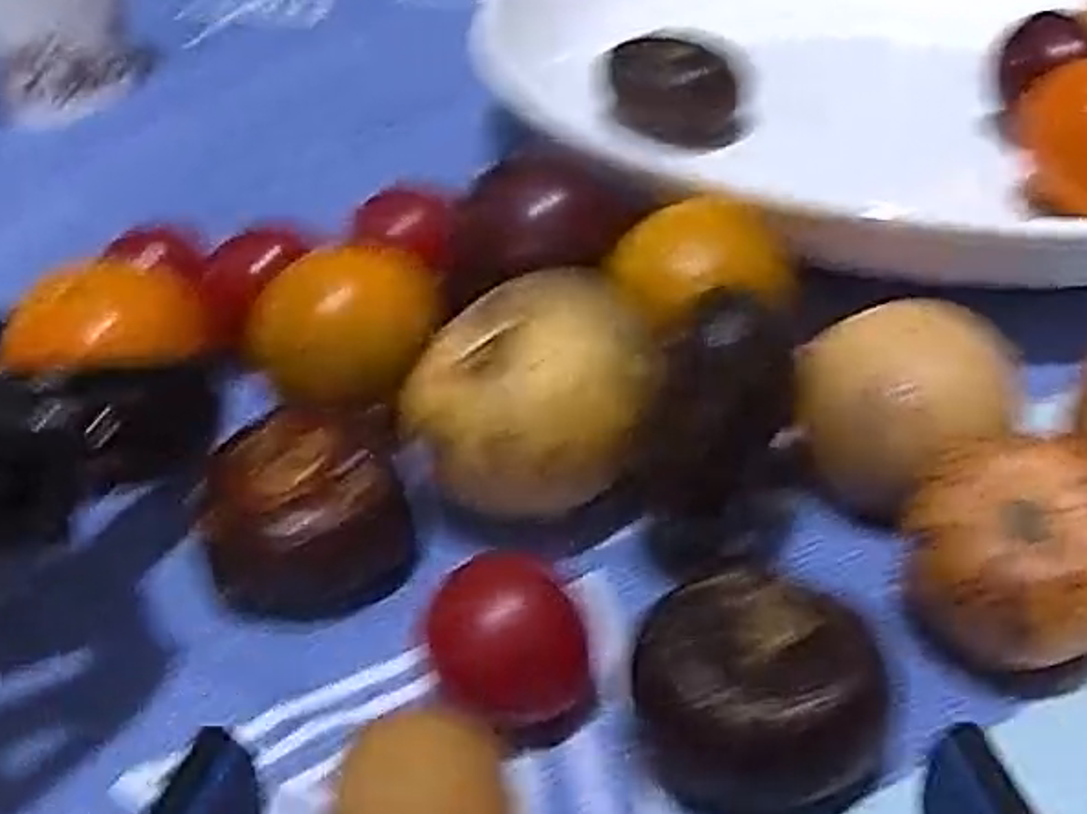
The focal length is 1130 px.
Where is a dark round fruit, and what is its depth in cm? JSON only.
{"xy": [675, 90], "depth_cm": 28.7}
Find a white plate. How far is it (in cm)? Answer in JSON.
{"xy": [867, 24], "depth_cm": 37.6}
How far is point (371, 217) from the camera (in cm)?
25.2
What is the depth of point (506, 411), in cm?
18.6
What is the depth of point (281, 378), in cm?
21.8
